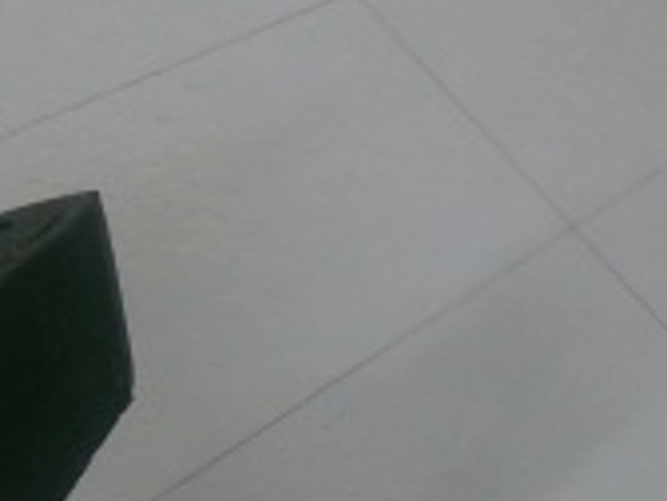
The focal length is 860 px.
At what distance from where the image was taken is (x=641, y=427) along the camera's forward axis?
181 millimetres

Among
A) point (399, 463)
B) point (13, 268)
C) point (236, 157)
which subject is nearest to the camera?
point (13, 268)

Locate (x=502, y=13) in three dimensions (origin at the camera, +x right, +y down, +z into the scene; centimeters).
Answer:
(4.9, -6.7, 24.5)

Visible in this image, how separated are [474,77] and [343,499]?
4.67 inches

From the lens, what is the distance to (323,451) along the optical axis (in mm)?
178

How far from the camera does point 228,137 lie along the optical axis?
219mm

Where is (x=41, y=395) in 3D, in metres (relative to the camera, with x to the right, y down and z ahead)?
(-0.024, 0.012, 0.078)

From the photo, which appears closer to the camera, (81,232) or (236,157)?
(81,232)

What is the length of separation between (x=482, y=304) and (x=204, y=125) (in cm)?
8.1

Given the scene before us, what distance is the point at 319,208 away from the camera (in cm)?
20.9

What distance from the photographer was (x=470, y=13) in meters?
0.244

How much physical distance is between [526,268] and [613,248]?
24 millimetres

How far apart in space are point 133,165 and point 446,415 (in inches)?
3.69

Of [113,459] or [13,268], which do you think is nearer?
[13,268]

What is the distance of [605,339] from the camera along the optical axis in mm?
192

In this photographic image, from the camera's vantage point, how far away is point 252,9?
24.1 centimetres

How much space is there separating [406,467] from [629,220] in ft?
0.282

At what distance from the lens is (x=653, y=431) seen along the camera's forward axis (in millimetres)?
180

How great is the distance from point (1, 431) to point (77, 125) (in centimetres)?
15.6

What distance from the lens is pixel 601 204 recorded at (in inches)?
8.34

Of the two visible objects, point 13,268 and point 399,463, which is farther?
point 399,463

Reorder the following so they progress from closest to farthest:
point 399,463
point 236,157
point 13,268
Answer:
point 13,268, point 399,463, point 236,157

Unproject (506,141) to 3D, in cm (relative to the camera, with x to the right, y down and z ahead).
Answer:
(4.5, -2.8, 22.1)
